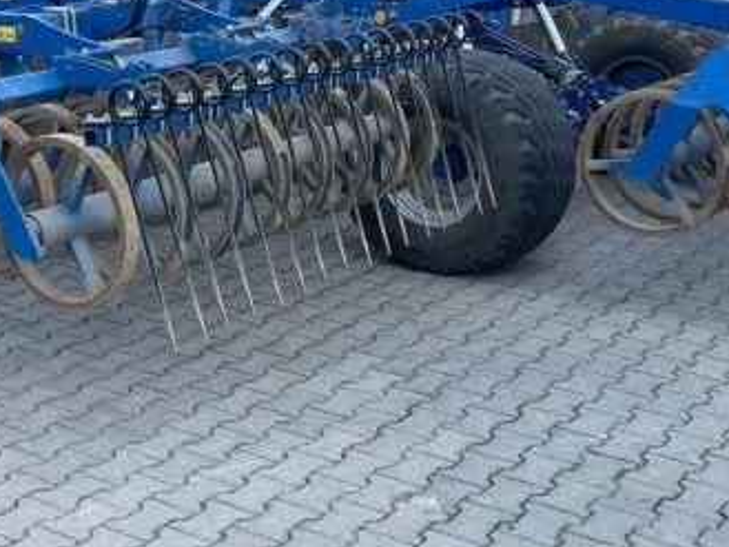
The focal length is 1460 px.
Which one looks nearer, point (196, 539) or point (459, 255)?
point (196, 539)

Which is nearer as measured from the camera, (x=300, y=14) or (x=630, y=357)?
(x=630, y=357)

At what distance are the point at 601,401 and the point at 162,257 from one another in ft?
4.85

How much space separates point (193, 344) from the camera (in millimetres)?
5125

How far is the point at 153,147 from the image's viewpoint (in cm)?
460

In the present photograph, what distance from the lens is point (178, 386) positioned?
476cm

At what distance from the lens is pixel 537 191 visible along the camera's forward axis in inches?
221

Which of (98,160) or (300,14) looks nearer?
(98,160)

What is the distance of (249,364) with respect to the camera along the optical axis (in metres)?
4.97

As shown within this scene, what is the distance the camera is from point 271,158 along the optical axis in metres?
5.05

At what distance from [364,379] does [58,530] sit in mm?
1358

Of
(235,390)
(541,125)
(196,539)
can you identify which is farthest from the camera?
(541,125)

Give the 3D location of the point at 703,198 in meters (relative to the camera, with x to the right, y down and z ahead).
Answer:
(1.27, -0.29, 5.64)

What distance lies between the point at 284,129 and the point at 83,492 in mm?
1655

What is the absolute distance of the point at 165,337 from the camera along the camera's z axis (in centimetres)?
520

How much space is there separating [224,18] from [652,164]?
180cm

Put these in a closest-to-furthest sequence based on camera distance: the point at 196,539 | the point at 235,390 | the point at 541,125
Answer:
the point at 196,539, the point at 235,390, the point at 541,125

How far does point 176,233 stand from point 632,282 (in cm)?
210

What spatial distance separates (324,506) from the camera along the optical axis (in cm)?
400

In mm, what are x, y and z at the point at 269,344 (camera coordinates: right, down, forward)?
(-336, 248, 5148)

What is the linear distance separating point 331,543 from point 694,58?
3917 mm

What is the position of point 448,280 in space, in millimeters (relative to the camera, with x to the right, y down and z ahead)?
(332, 25, 5904)

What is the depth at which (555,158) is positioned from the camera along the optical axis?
18.4ft
